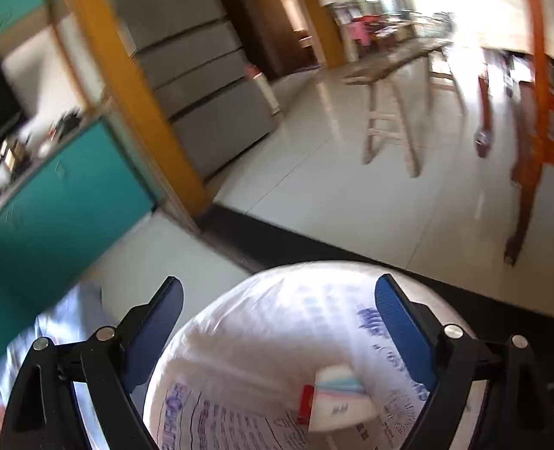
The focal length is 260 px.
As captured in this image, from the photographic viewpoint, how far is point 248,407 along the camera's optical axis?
0.860 ft

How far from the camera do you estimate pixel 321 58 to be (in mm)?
3375

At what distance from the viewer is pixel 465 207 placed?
781 mm

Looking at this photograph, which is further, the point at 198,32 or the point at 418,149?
the point at 198,32

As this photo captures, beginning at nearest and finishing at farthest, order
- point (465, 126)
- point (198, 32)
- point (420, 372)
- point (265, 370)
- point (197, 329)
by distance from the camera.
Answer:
point (420, 372) → point (197, 329) → point (265, 370) → point (465, 126) → point (198, 32)

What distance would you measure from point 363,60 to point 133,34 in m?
3.15

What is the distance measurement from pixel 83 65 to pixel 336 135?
1.68m

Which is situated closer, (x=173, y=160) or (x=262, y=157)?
(x=173, y=160)

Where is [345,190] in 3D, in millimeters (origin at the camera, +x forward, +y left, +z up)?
(1133, -305, 152)

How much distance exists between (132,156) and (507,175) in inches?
75.07

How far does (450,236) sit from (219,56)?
1712 mm

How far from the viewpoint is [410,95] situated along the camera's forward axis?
1678 millimetres

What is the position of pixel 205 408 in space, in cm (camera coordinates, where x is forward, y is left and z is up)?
(22.0, 7.4, -19.3)

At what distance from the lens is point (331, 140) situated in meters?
1.56

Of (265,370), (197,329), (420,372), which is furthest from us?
(265,370)

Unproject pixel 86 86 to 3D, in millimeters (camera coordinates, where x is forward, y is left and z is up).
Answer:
(1261, 1309, 910)

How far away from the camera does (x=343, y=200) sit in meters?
1.08

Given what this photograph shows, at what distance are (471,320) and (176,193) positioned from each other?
1252 mm

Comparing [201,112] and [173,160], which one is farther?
[201,112]

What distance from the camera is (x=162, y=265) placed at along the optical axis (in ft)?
4.02

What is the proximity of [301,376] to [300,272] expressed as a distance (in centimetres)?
16.6

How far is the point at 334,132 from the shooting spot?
5.316 ft

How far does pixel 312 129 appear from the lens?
1799 millimetres
